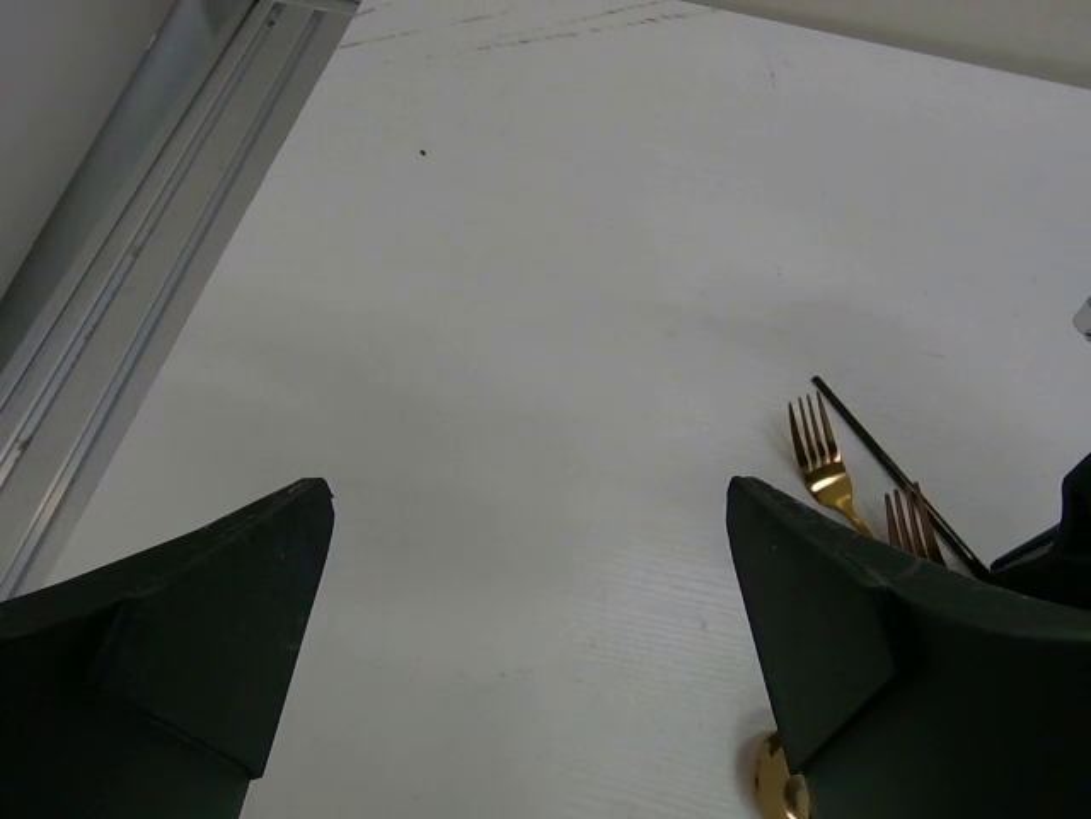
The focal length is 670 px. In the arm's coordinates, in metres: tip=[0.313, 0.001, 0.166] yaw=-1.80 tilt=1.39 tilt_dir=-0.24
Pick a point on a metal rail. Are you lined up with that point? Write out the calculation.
Metal rail: at (120, 289)
Going straight down, the gripper lands at: (504, 631)
Offset right in the image ≈ -0.220 m
Offset up in the image ≈ 0.184 m
Image right, in the arm's axes = (cos(yaw), sin(yaw)) = (cos(-1.80), sin(-1.80)) = (-0.227, -0.974)
Image up, in the arm's axes = (-sin(yaw), cos(yaw)) = (0.974, -0.227)
Move = offset right · image right + offset up · image up = -0.220 · (-0.227, -0.974) + 0.184 · (0.974, -0.227) = (0.229, 0.173) m
Target = tip + move = (0.313, 0.001) + (0.229, 0.173) = (0.542, 0.174) m
Length of the move = √(0.229² + 0.173²) = 0.287 m
Lined up (within 0.02 m)? 0.287 ≥ 0.02, so no
